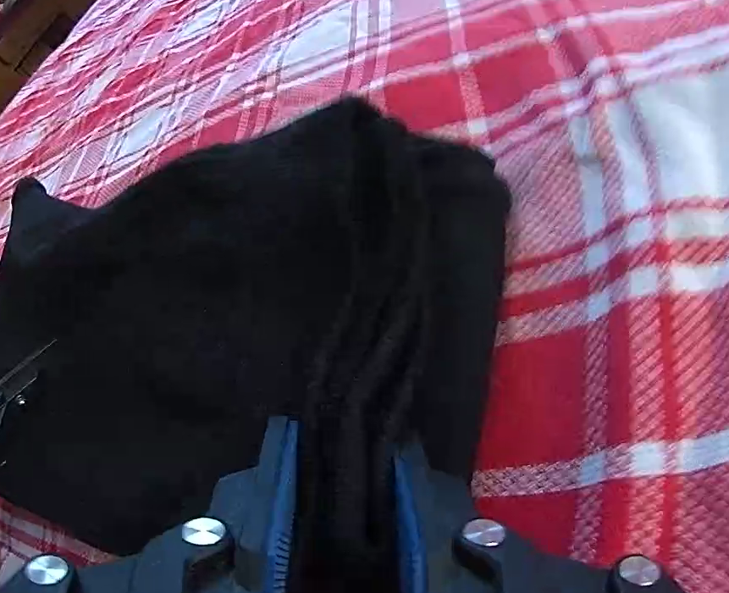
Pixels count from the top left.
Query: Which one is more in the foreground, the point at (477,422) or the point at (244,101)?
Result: the point at (477,422)
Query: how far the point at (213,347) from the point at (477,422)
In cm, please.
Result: 8.0 cm
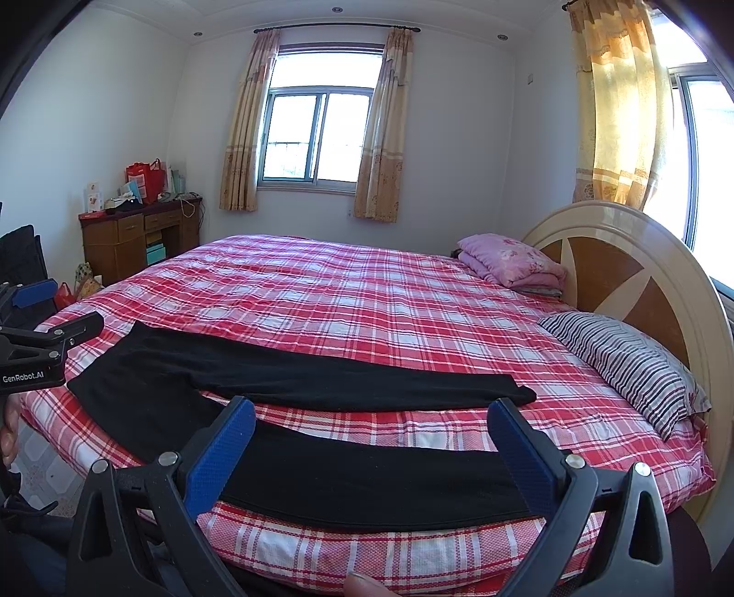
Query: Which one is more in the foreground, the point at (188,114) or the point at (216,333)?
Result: the point at (216,333)
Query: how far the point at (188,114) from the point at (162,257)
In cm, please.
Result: 162.7 cm
